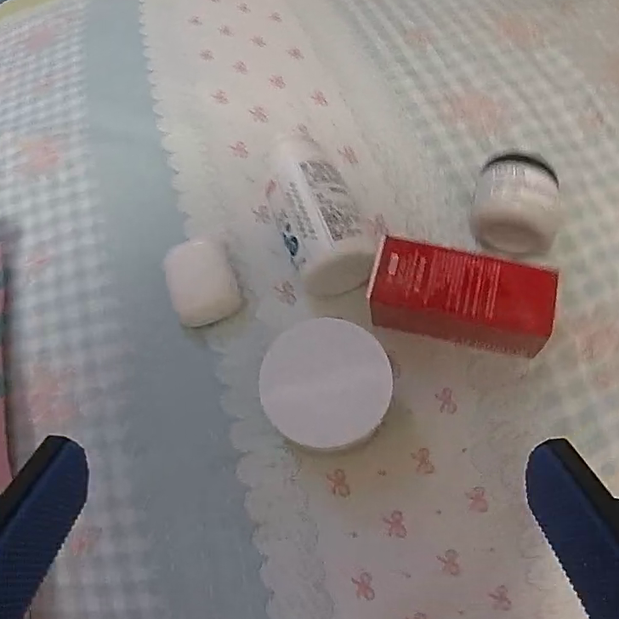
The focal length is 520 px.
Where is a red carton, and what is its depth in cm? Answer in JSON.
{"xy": [431, 291], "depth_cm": 27.0}
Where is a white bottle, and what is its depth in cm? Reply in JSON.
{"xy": [332, 248], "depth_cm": 28.1}
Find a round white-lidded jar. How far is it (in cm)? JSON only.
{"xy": [323, 375], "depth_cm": 25.8}
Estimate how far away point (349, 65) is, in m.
0.396
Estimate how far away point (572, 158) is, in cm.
33.6
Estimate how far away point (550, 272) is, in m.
0.263
